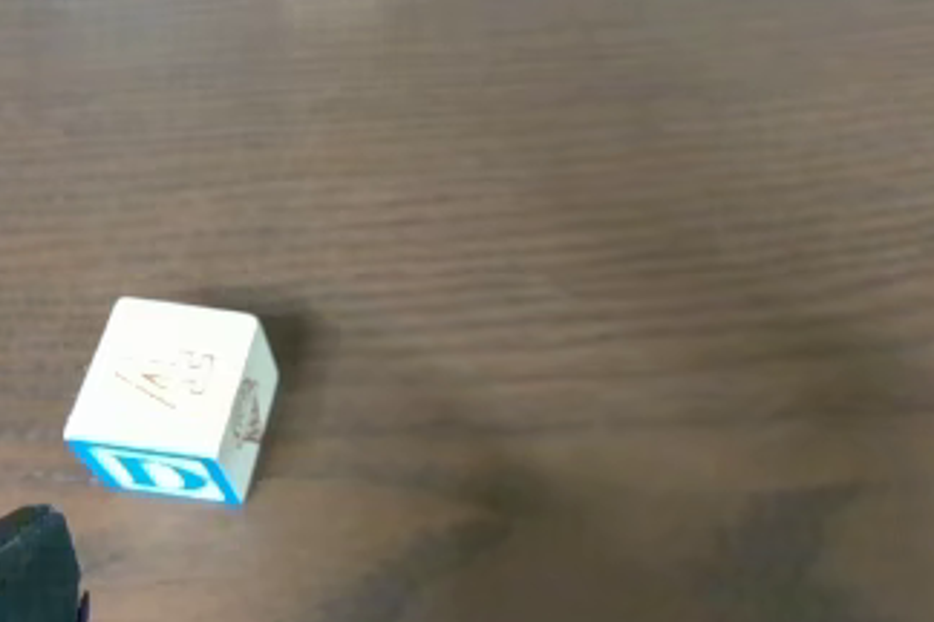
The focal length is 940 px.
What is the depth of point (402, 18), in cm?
27.8
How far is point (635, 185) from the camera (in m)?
0.249
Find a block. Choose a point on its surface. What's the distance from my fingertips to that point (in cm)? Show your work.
Where the fingertips would meet: at (514, 578), depth ≈ 9.5 cm
Block: at (174, 398), depth ≈ 17.6 cm
Forward = object depth - fingertip depth = 17.6 - 9.5 = 8.1 cm
Right of the fingertips ≈ -6.4 cm
Down from the fingertips ≈ -0.4 cm
Distance = √(forward² + right² + down²) = √(8.1² + (-6.4)² + (-0.4)²) = 10.3 cm
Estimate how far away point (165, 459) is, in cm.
17.6
